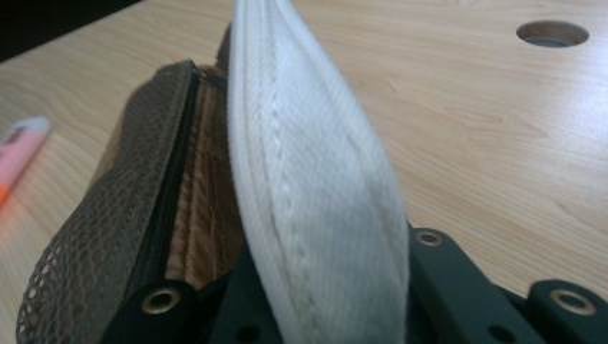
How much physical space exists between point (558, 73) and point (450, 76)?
71mm

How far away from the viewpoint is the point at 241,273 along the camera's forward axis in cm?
6.6

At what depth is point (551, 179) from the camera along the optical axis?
164 mm

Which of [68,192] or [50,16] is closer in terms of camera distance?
[68,192]

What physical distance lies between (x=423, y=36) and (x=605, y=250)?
0.22m

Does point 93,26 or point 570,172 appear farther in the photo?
point 93,26

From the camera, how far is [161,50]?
1.176 feet

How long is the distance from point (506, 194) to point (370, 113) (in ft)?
0.33

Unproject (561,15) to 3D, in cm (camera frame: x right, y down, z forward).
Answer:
(22.9, -13.9, 27.5)

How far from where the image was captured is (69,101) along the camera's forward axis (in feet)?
1.02

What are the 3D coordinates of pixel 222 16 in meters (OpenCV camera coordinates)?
(-0.105, -0.203, 0.406)

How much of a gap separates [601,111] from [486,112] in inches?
2.51

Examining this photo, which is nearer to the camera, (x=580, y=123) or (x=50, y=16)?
(x=580, y=123)

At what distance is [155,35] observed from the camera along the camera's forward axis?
397 millimetres

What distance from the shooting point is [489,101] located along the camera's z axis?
213 mm

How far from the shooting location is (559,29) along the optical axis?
0.26m

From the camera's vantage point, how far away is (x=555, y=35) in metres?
0.26

